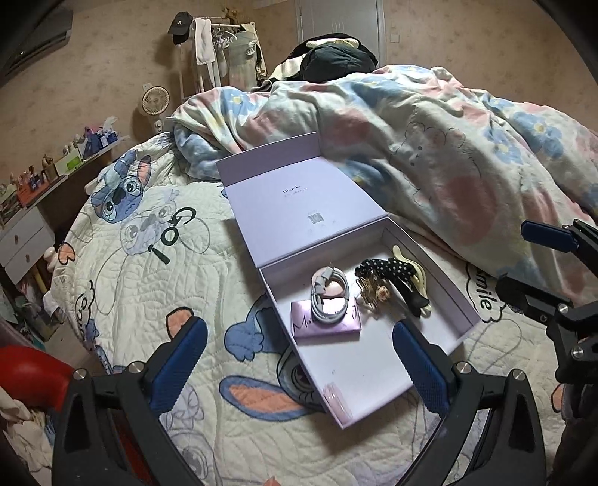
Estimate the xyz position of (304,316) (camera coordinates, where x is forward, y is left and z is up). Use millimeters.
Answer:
(293, -8, -83)

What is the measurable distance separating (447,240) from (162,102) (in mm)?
1814

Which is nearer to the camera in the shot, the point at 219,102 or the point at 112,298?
the point at 112,298

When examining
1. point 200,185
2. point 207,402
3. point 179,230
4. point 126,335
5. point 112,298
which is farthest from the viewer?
point 200,185

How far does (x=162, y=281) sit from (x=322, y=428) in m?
0.348

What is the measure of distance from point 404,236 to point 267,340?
0.837ft

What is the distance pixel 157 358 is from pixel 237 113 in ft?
2.250

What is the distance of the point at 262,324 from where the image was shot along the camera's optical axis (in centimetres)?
30.8

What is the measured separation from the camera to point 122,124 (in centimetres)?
110.8

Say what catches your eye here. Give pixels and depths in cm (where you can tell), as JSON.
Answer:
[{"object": "coiled white cable", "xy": [331, 295]}, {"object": "rumpled floral duvet", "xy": [430, 150], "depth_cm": 32.6}, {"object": "purple card", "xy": [325, 327], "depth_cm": 28.1}, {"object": "small gold trinket", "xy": [380, 294], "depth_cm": 29.0}, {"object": "polka-dot black hair clip", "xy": [389, 271], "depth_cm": 28.9}, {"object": "open lilac box", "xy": [464, 307], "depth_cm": 24.5}]

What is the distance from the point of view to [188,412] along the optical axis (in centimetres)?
21.7

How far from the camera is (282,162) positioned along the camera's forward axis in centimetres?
45.6

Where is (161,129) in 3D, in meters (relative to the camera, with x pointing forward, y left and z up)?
(1.293, 1.009, 0.914)

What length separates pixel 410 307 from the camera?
28.8cm

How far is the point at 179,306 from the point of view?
328 mm

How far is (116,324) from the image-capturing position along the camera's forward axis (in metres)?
0.291

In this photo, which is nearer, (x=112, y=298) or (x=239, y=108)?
(x=112, y=298)

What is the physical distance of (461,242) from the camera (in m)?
0.328
